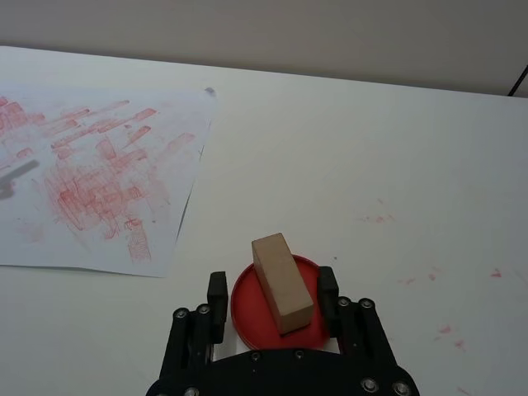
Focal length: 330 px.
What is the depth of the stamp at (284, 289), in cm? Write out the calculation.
Real span ≈ 5.1 cm
Edges: (265, 237), (300, 329)
Span in pixels = √((300 − 265)² + (329 − 237)²) = 98 px
Distance from the camera = focal length × real span ÷ span in pixels = 330 × 5.1 ÷ 98 = 17.2 cm
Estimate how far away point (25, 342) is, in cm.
18.7
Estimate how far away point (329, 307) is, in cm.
15.3
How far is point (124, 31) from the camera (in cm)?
35.6
